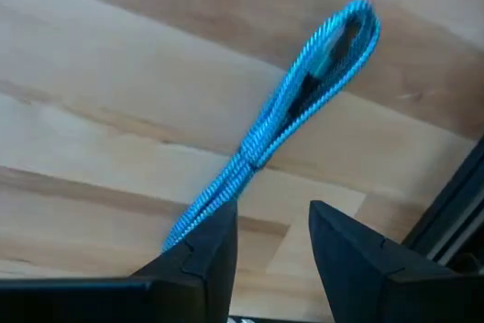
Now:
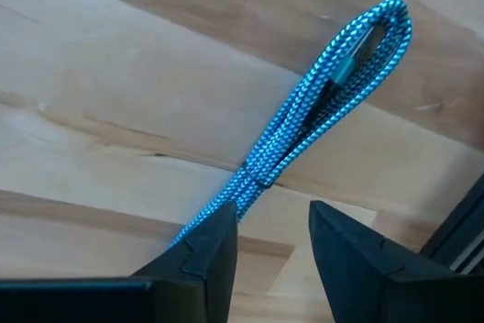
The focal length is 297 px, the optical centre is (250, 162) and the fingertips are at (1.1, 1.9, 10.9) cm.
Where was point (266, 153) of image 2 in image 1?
[257, 139]
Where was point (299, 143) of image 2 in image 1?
[285, 129]
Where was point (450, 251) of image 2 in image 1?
[437, 232]
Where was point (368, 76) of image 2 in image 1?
[342, 71]
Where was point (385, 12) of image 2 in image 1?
[354, 14]
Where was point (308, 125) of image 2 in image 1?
[294, 113]
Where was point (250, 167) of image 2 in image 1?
[244, 151]
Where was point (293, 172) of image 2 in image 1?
[285, 156]
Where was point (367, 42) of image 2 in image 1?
[341, 41]
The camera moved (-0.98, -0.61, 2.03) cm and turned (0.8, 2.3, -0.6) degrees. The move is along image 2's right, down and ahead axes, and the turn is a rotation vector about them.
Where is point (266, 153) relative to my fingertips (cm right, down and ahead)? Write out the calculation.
In image 1: (257, 139)
Lens distortion: small
Without the rotation = (257, 139) rotated by (-0.8, -2.3, 0.6) degrees = (245, 143)
Parallax in x = 245 − 266 = -21 px
Pixels from centre = 245 − 250 = -5 px
Depth = (focal length × move right − pixels from centre × move ahead) ÷ parallax = (297 × (-0.98) − (-5) × 2.03) ÷ (-21) = (-291.06 − (-10.15)) ÷ (-21) = -280.91 ÷ (-21) = 13.4 cm
Right of the camera = (x − centre x) × depth ÷ focal length = (266 − 250) × 13.4 ÷ 297 = 0.7 cm
Down from the camera = (y − centre y) × depth ÷ focal length = (153 − 162) × 13.4 ÷ 297 = -0.4 cm
Offset = (right, down, depth) − fingertips = (0.7, -0.4, 13.4) − (1.1, 1.9, 10.9) = (-0.4, -2.3, 2.5) cm
Would closing now pinch that exact spot? no
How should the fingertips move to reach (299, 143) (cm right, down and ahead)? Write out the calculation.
In image 1: (285, 129)
Lens distortion: small
Without the rotation = (285, 129) rotated by (-0.8, -2.3, 0.6) degrees = (273, 134)
Parallax in x = 273 − 299 = -26 px
Pixels from centre = 273 − 250 = 23 px
Depth = (focal length × move right − pixels from centre × move ahead) ÷ parallax = (297 × (-0.98) − 23 × 2.03) ÷ (-26) = (-291.06 − 46.69) ÷ (-26) = -337.75 ÷ (-26) = 13.0 cm
Right of the camera = (x − centre x) × depth ÷ focal length = (299 − 250) × 13.0 ÷ 297 = 2.1 cm
Down from the camera = (y − centre y) × depth ÷ focal length = (143 − 162) × 13.0 ÷ 297 = -0.8 cm
Offset = (right, down, depth) − fingertips = (2.1, -0.8, 13.0) − (1.1, 1.9, 10.9) = (1.0, -2.7, 2.1) cm
Would closing now pinch that exact spot? no
